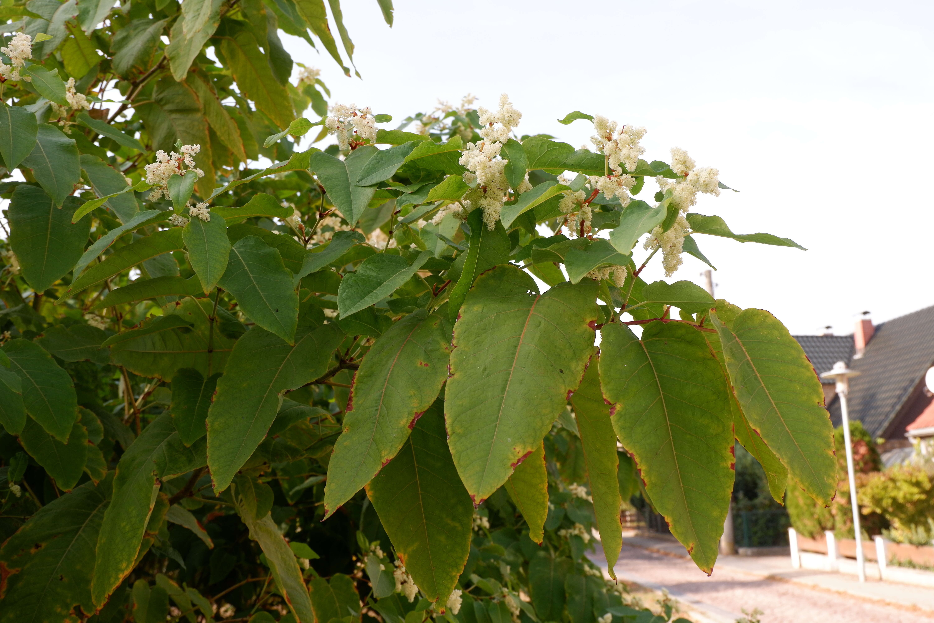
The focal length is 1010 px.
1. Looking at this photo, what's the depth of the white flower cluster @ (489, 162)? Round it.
93 cm
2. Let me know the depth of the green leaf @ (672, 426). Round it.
89 cm
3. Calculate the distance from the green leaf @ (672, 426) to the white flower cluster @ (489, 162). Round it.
29 cm
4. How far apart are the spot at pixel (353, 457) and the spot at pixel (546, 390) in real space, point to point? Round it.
18 cm
